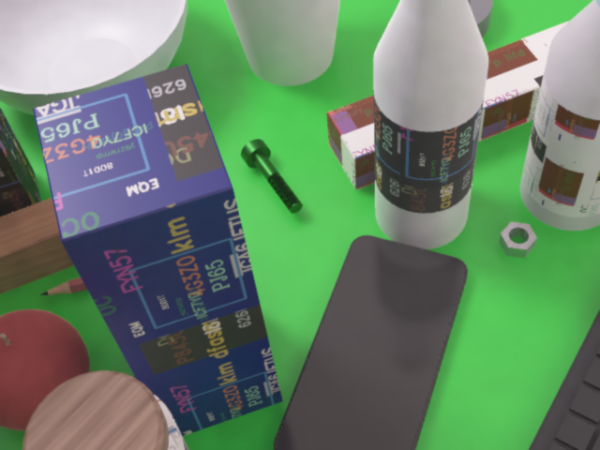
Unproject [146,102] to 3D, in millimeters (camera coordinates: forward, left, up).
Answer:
(367, 64, 51)

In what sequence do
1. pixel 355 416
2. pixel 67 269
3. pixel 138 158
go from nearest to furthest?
pixel 138 158
pixel 355 416
pixel 67 269

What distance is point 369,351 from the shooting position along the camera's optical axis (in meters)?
0.514

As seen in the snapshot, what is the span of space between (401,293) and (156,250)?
0.714ft

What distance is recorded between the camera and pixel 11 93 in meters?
0.574

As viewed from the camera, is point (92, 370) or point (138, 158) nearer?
point (138, 158)

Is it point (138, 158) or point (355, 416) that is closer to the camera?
point (138, 158)

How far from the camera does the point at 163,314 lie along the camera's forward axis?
394 millimetres

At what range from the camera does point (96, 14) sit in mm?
692

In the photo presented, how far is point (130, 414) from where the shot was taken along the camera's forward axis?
36.7 centimetres

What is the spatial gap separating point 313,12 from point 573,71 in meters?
0.192

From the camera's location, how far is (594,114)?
471 mm

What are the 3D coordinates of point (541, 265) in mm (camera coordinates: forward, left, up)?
(547, -150, -25)

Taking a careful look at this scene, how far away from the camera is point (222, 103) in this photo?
64.4 centimetres

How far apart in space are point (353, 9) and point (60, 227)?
41.6 centimetres

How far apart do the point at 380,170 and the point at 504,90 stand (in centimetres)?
12.3

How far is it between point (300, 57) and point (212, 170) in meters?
0.295

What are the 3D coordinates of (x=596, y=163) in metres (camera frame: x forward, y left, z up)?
(0.503, -0.169, 0.035)

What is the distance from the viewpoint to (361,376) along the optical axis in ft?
1.658

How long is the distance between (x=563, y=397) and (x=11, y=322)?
30.5 centimetres

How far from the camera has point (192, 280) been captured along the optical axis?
1.247 feet

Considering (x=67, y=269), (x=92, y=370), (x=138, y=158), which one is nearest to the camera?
(x=138, y=158)
